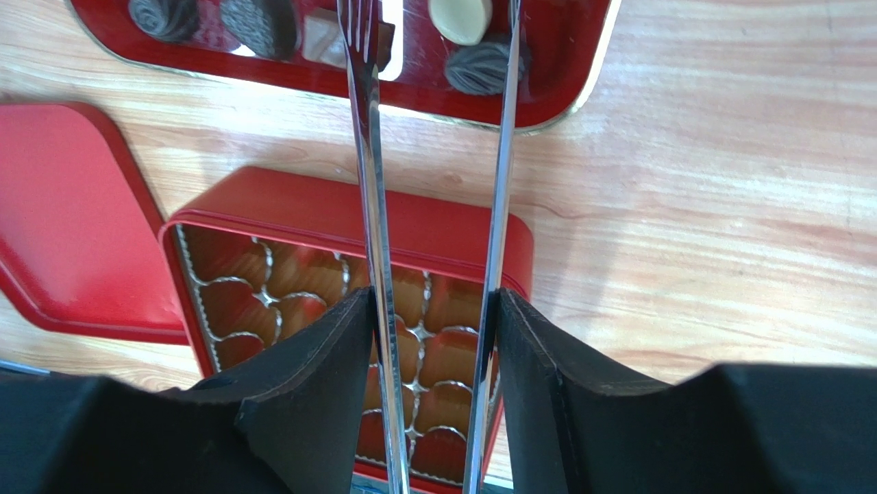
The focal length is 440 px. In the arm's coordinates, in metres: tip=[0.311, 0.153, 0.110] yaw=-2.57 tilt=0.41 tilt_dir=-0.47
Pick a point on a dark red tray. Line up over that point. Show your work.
Dark red tray: pixel (567, 25)
Spot straight below the gripper: (471, 187)
Offset right in the image ≈ 0.038 m
Offset up in the image ≈ 0.077 m
Image right, in the arm's axes = (cos(yaw), sin(yaw)) = (cos(-2.57), sin(-2.57)) = (-0.841, -0.541)
Image up, in the arm's axes = (-sin(yaw), cos(yaw)) = (0.541, -0.841)
Move = offset right × image right + offset up × image up = 0.038 × (-0.841, -0.541) + 0.077 × (0.541, -0.841) = (0.010, -0.085) m
Target = tip + move = (0.311, 0.153) + (0.010, -0.085) = (0.321, 0.068) m
Length of the move = √(0.010² + (-0.085)²) = 0.086 m
Lined up before moving (within 0.02 m)? 0.086 ≥ 0.02, so no
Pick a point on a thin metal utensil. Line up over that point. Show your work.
Thin metal utensil: pixel (488, 302)
Spot straight below the gripper: (471, 187)
Offset right in the image ≈ 0.020 m
Offset up in the image ≈ 0.005 m (measured parallel to the ground, though from here the point appears below the landing spot)
Image right, in the arm's axes = (cos(yaw), sin(yaw)) = (cos(-2.57), sin(-2.57)) = (-0.841, -0.541)
Image up, in the arm's axes = (-sin(yaw), cos(yaw)) = (0.541, -0.841)
Move = offset right × image right + offset up × image up = 0.020 × (-0.841, -0.541) + 0.005 × (0.541, -0.841) = (-0.014, -0.015) m
Target = tip + move = (0.311, 0.153) + (-0.014, -0.015) = (0.297, 0.138) m
Length of the move = √((-0.014)² + (-0.015)²) = 0.021 m
Lined up before moving (within 0.02 m)? 0.021 ≥ 0.02, so no
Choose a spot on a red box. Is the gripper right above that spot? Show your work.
Red box: pixel (92, 282)
Spot straight below the gripper: (471, 187)
Offset right in the image ≈ -0.298 m
Offset up in the image ≈ -0.107 m
Image right, in the arm's axes = (cos(yaw), sin(yaw)) = (cos(-2.57), sin(-2.57)) = (-0.841, -0.541)
Image up, in the arm's axes = (-sin(yaw), cos(yaw)) = (0.541, -0.841)
Move = offset right × image right + offset up × image up = -0.298 × (-0.841, -0.541) + (-0.107) × (0.541, -0.841) = (0.193, 0.251) m
Target = tip + move = (0.311, 0.153) + (0.193, 0.251) = (0.504, 0.404) m
Length of the move = √(0.193² + 0.251²) = 0.317 m
Lined up (within 0.02 m)? 0.317 ≥ 0.02, so no
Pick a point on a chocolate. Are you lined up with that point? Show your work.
Chocolate: pixel (172, 29)
Spot straight below the gripper: (471, 187)
Offset right in the image ≈ -0.139 m
Offset up in the image ≈ 0.075 m
Image right, in the arm's axes = (cos(yaw), sin(yaw)) = (cos(-2.57), sin(-2.57)) = (-0.841, -0.541)
Image up, in the arm's axes = (-sin(yaw), cos(yaw)) = (0.541, -0.841)
Move = offset right × image right + offset up × image up = -0.139 × (-0.841, -0.541) + 0.075 × (0.541, -0.841) = (0.157, 0.012) m
Target = tip + move = (0.311, 0.153) + (0.157, 0.012) = (0.468, 0.165) m
Length of the move = √(0.157² + 0.012²) = 0.157 m
Lined up (within 0.02 m)? 0.157 ≥ 0.02, so no
